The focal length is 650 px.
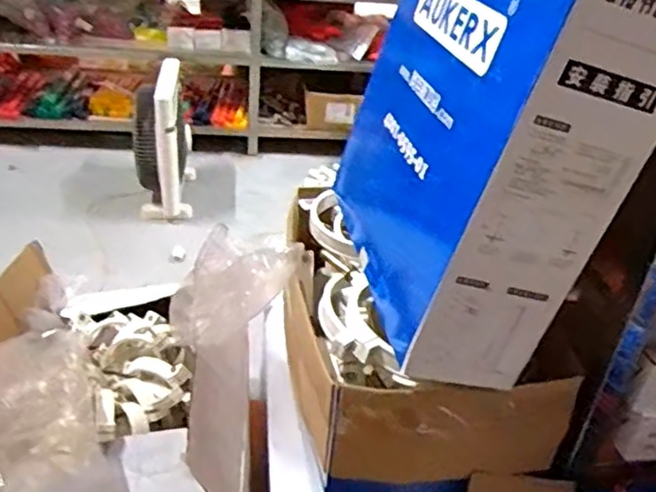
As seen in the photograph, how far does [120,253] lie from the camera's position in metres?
1.80

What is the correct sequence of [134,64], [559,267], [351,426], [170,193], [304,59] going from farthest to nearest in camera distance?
1. [134,64]
2. [304,59]
3. [170,193]
4. [351,426]
5. [559,267]

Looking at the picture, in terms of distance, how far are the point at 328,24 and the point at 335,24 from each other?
28mm

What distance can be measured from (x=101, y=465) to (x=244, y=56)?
154.4 cm

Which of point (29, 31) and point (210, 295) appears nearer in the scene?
point (210, 295)

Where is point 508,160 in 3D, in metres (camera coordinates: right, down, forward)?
(0.148, -0.071, 0.536)

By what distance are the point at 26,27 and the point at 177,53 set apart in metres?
0.43

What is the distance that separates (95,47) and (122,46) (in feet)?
0.28

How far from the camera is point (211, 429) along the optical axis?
0.73 metres

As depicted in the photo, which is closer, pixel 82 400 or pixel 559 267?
pixel 559 267

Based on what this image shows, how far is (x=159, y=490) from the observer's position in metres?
0.72

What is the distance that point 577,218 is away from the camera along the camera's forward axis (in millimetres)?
581

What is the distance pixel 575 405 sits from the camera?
2.354 ft

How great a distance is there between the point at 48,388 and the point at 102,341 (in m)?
0.20

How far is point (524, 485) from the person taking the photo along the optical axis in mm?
761

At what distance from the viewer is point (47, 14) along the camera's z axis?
6.016 feet

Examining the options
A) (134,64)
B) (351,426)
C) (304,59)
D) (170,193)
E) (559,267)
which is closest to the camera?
(559,267)

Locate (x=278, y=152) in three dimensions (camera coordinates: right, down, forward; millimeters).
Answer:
(-166, -312, 2166)

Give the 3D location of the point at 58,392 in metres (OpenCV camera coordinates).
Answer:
(-0.299, 0.163, 0.719)

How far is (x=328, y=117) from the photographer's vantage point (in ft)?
7.19

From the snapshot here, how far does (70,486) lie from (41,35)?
154.9 centimetres

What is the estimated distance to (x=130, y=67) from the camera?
7.430ft

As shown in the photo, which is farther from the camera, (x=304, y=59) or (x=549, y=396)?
(x=304, y=59)
